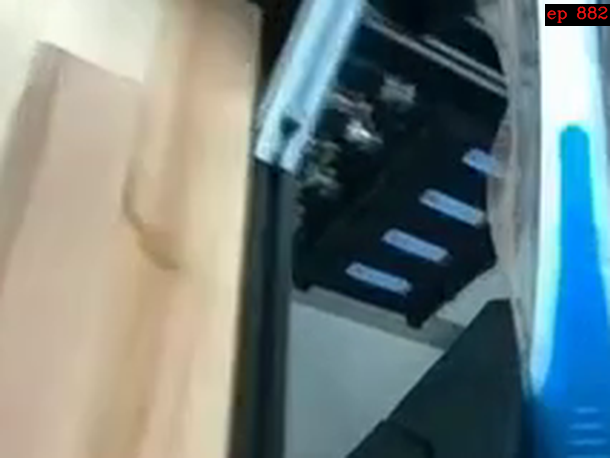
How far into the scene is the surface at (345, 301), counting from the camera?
66.7 centimetres.
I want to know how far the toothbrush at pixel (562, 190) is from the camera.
8.3 centimetres.
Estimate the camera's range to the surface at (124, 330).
34.1 centimetres.
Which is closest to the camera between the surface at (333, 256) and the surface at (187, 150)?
The surface at (187, 150).
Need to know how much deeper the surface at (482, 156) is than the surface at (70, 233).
20.3 centimetres.
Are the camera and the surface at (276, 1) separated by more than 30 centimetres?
Yes.
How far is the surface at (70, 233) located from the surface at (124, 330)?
4.2 centimetres.
